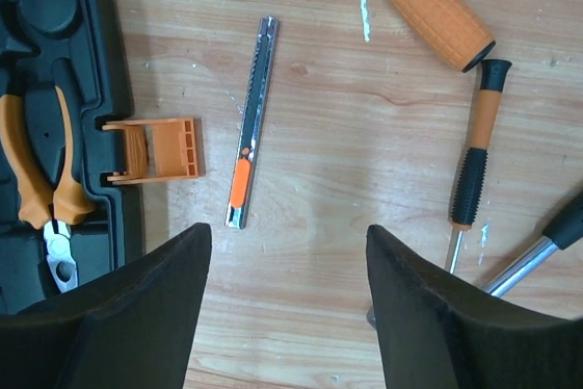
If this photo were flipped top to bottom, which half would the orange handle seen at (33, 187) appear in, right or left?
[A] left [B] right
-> [A] left
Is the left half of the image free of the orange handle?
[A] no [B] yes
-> [A] no
